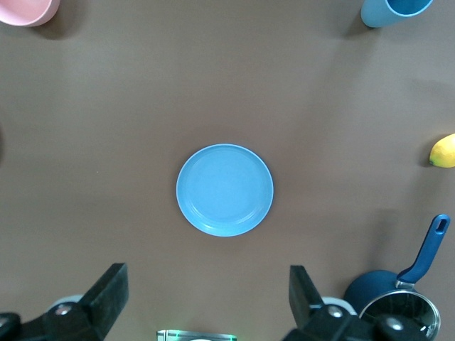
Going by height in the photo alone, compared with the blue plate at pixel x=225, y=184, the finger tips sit lower.
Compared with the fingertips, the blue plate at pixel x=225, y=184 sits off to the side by 0.6 cm right.
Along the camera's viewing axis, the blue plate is 57.9 cm out.
